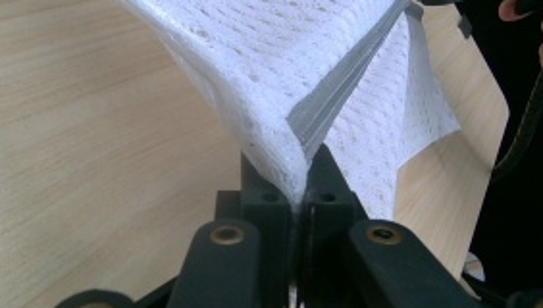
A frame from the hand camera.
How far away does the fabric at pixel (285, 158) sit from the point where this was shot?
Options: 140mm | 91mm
91mm

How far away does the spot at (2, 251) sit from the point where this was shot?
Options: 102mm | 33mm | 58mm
102mm

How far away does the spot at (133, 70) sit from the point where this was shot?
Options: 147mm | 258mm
147mm

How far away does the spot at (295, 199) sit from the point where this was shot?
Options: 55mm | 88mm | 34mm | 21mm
88mm

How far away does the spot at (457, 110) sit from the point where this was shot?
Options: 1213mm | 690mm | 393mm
393mm

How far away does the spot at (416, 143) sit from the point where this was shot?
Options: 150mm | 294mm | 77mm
294mm

